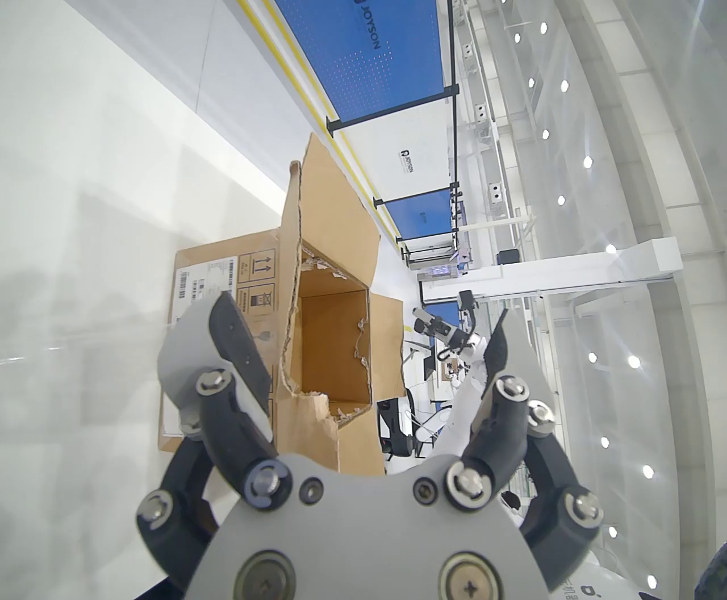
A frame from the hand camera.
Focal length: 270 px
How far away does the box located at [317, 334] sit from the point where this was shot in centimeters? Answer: Approx. 58.7 cm
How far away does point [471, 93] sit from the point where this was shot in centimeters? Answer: Approx. 562.8 cm
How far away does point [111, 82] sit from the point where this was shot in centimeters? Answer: Approx. 27.3 cm
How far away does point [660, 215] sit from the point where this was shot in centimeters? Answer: Approx. 416.3 cm
